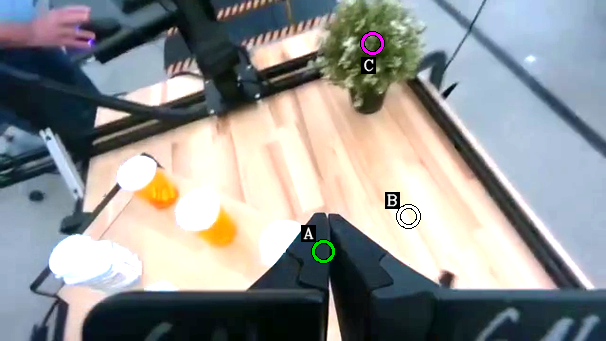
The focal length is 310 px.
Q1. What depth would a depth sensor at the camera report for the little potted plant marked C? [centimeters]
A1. The depth of the little potted plant marked C is 47.0 cm.

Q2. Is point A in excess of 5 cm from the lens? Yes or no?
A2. Yes.

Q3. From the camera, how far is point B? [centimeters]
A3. Measured from the camera, point B is 49.7 cm away.

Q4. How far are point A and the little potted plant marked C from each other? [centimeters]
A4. The vector from point A to the little potted plant marked C has a length of 46.3 cm.

